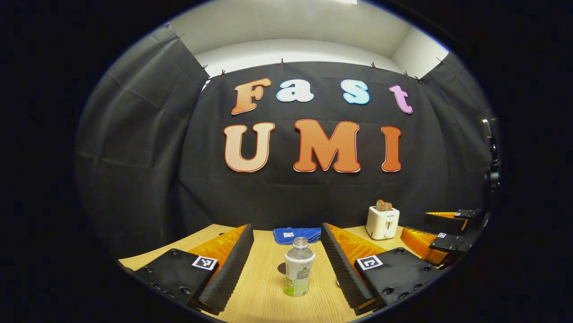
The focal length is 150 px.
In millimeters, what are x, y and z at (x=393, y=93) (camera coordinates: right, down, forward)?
(789, -582, 703)

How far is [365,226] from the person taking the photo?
0.677 metres

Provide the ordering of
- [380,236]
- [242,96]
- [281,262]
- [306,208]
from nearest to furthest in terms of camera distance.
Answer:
[281,262] < [380,236] < [306,208] < [242,96]

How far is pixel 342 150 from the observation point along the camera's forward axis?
70.8 cm

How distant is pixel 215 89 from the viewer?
927 millimetres

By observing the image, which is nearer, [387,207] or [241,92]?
[387,207]

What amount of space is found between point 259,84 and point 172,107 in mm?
653

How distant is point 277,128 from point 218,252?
756 millimetres

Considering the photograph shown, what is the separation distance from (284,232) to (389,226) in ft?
1.668

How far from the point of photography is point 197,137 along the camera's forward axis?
812mm

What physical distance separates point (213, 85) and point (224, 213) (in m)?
1.162

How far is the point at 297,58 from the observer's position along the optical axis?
3.224 feet

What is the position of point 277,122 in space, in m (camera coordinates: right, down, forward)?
(-0.045, -0.265, 0.781)

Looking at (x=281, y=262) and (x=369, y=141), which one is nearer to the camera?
(x=281, y=262)

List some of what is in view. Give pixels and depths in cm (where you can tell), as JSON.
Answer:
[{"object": "folded blue cloth", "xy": [297, 234]}, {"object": "white toaster", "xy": [382, 220], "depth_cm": 47.6}, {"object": "clear water bottle", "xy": [299, 269]}, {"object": "dark coaster", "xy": [280, 268], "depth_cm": 33.7}]

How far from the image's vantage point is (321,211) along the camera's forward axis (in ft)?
2.289

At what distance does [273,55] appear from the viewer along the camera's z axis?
1.023 meters

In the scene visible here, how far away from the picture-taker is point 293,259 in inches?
7.98
